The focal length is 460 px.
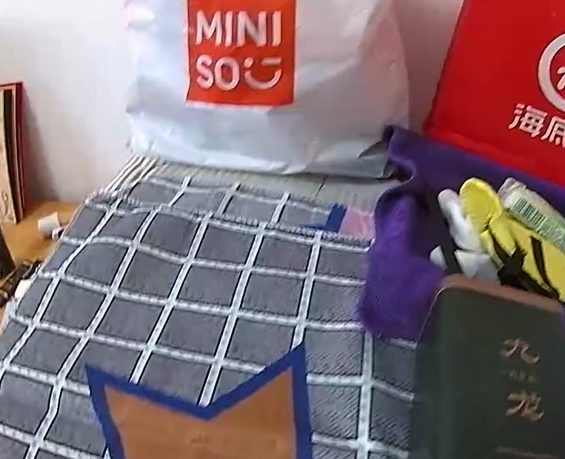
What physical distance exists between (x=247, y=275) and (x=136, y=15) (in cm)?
24.5

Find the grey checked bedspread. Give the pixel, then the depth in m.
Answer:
(204,300), 0.290 m

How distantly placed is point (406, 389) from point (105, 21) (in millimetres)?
549

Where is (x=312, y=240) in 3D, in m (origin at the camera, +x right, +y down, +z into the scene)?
(0.023, 0.009, 0.341)

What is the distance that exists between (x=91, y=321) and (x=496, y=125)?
0.373 m

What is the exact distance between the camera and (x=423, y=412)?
19.8cm

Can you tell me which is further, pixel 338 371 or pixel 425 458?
pixel 338 371

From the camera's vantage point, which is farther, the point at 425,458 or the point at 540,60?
the point at 540,60

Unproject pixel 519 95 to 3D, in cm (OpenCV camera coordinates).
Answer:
(20.3, -13.5, 36.5)

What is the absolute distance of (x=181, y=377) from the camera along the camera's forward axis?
0.242 meters

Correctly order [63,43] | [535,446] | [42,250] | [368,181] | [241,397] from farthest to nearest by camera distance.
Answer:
1. [42,250]
2. [63,43]
3. [368,181]
4. [241,397]
5. [535,446]

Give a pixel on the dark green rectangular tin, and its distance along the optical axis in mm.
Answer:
(495, 403), 171 mm

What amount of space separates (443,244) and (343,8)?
0.179 metres

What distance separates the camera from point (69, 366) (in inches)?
9.42

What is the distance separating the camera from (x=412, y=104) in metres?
0.446

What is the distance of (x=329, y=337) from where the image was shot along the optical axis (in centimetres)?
27.0

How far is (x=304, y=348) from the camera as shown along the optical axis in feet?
0.866

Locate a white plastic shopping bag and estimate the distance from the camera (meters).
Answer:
[271, 12], 0.289 meters

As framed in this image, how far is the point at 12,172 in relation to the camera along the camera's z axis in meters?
0.617

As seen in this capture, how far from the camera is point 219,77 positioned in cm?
33.2
